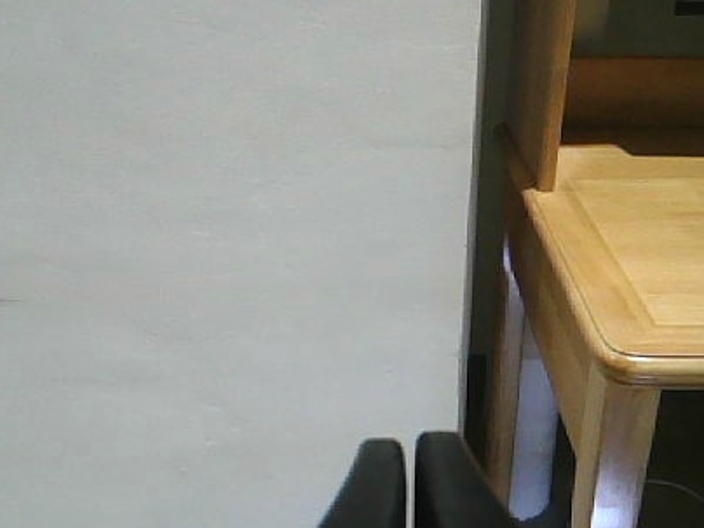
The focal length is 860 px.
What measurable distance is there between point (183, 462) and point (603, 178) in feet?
1.735

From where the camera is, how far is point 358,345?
876mm

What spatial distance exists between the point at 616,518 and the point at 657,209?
285mm

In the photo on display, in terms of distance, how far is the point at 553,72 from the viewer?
0.752 meters

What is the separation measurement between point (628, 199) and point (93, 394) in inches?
22.23

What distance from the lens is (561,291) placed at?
2.166ft

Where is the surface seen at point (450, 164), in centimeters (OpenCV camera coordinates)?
(9.1, -9.1, 79.0)

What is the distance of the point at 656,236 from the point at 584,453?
0.205 m

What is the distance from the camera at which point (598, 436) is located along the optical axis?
0.592 metres

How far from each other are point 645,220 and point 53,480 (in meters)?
0.666

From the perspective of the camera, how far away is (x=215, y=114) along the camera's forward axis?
0.776 meters

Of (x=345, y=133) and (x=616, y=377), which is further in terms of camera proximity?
(x=345, y=133)

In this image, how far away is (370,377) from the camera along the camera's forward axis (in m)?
0.891

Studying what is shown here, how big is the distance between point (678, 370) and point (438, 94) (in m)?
0.338

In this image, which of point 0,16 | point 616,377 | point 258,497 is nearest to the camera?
point 616,377

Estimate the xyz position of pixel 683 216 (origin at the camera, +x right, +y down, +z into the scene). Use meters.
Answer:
(0.291, -0.041, 0.743)

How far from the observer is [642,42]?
0.994 meters

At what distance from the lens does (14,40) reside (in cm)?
75.2

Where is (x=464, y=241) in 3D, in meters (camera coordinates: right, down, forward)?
(0.108, -0.022, 0.821)

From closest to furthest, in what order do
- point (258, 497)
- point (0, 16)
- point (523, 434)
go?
point (0, 16) → point (258, 497) → point (523, 434)

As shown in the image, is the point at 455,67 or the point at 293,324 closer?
the point at 455,67

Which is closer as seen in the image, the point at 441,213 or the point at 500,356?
the point at 441,213

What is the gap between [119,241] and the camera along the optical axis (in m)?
0.830
